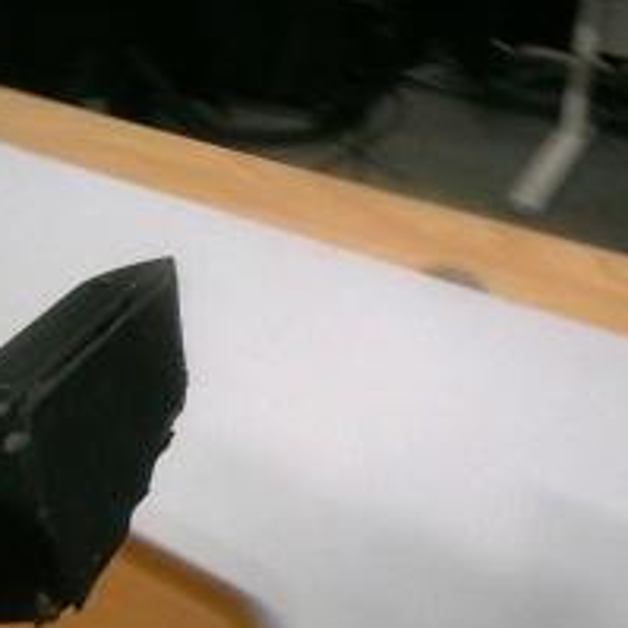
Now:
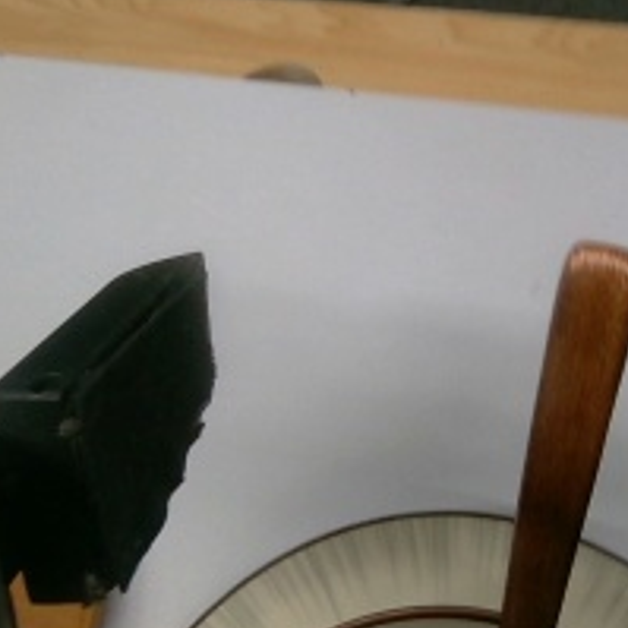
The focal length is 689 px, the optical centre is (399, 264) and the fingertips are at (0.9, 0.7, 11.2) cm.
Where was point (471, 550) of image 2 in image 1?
out of view
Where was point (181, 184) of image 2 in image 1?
[362, 349]
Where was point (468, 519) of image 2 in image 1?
out of view
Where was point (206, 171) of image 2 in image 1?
[384, 344]
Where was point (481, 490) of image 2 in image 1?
out of view
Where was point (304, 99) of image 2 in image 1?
[470, 300]
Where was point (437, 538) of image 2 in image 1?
out of view
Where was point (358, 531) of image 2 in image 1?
out of view
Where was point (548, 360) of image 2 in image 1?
out of view
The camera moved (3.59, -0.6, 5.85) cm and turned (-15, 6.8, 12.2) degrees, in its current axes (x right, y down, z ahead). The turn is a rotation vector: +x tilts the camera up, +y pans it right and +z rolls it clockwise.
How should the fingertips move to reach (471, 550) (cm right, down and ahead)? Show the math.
Match in image 1: out of view, so can't triangulate
Depth by eye ≈ 18.8 cm
Right of the camera = (x - centre x) * depth / focal length = (471 - 399) * 18.8 / 689 = 2.0 cm
Down from the camera = (y - centre y) * depth / focal length = (550 - 264) * 18.8 / 689 = 7.8 cm
Offset = (right, down, depth) - fingertips = (2.0, 7.8, 18.8) - (0.9, 0.7, 11.2) = (1.1, 7.1, 7.6) cm
Between the fingers? no
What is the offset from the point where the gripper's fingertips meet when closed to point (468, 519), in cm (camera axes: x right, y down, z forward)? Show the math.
Match in image 1: out of view, so can't triangulate
Depth by eye ≈ 19.2 cm
Right of the camera = (x - centre x) * depth / focal length = (468 - 399) * 19.2 / 689 = 1.9 cm
Down from the camera = (y - centre y) * depth / focal length = (519 - 264) * 19.2 / 689 = 7.1 cm
Offset = (right, down, depth) - fingertips = (1.9, 7.1, 19.2) - (0.9, 0.7, 11.2) = (1.0, 6.4, 8.0) cm
Between the fingers? no
